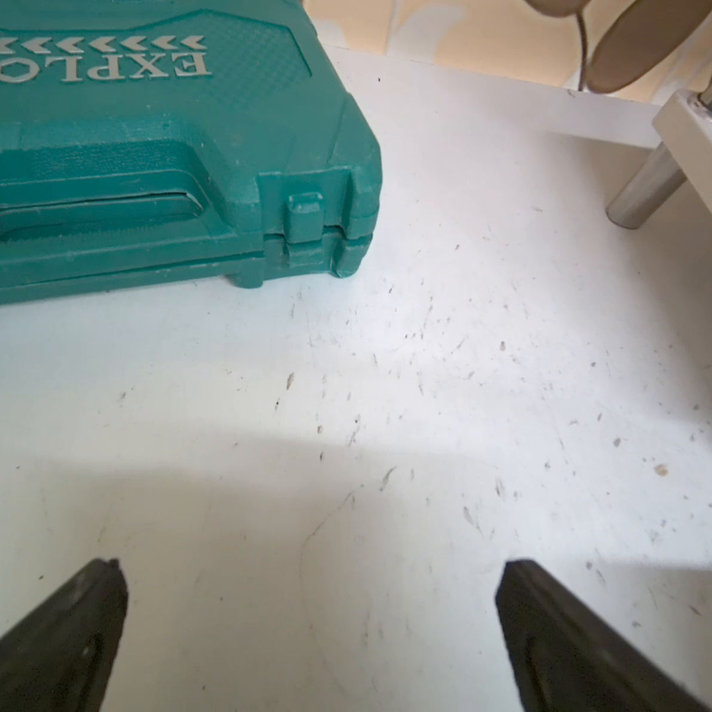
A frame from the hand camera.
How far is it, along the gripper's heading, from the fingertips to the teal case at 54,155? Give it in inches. 4.1 inches
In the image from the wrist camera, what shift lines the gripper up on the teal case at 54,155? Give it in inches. Left 3.9 inches and up 3.3 inches
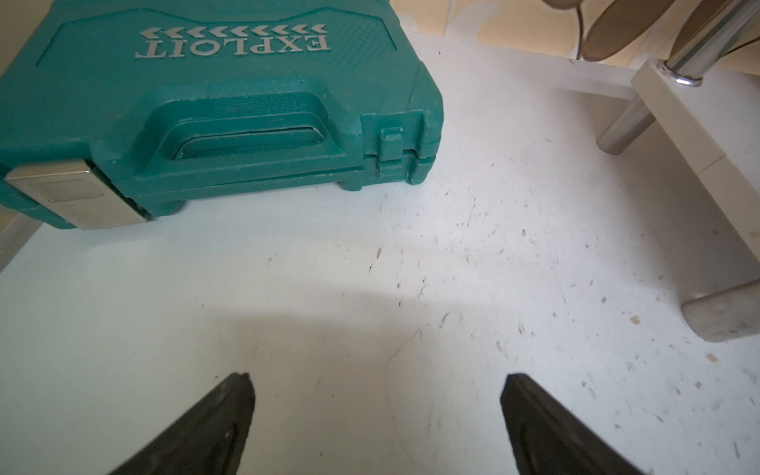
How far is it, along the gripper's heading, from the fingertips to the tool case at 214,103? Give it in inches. 4.3 inches
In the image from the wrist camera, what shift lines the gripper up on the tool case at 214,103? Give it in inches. Left 3.8 inches and up 3.3 inches
